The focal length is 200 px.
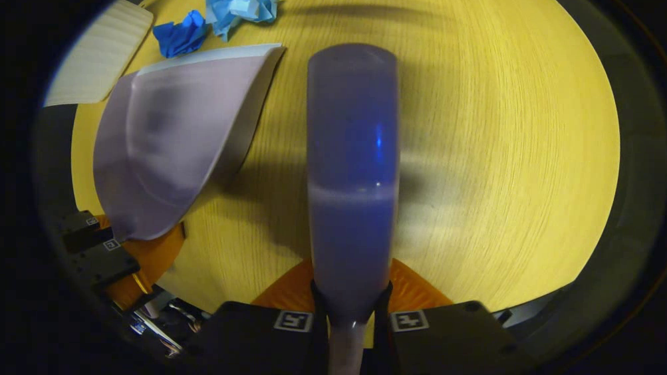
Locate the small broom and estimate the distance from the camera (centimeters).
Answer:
[352,174], 7.8 centimeters

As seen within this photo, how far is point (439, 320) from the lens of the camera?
0.060 metres

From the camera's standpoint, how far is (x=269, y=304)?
3.37 inches

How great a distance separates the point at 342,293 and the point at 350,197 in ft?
0.198

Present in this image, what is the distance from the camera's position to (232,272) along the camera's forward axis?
0.190 metres

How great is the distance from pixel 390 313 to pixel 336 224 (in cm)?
5.8

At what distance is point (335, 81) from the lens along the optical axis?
70 millimetres

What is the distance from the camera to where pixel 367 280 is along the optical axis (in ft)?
0.292

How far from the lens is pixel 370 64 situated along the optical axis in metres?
0.067

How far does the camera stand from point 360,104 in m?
0.071

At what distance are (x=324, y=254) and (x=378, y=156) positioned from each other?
5.6 centimetres

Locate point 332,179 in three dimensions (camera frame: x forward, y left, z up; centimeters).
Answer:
(8.0, 0.1, 0.4)

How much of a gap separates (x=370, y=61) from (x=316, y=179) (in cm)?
6.3

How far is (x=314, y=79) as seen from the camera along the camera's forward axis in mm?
75

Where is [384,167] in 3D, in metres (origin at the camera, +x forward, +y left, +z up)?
(0.078, -0.020, 0.009)
